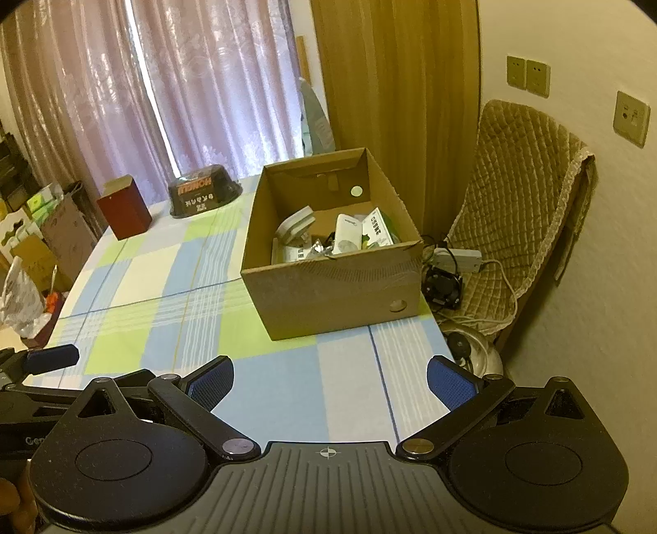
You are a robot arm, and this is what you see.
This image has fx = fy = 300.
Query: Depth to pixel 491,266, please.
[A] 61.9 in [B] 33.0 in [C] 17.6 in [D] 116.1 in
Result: [B]
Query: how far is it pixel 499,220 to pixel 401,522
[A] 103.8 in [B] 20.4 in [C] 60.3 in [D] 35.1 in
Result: [D]
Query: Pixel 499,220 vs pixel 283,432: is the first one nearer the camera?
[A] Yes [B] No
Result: [B]
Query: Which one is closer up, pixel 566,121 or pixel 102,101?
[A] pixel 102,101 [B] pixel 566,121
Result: [B]
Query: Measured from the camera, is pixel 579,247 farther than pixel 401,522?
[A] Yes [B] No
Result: [A]
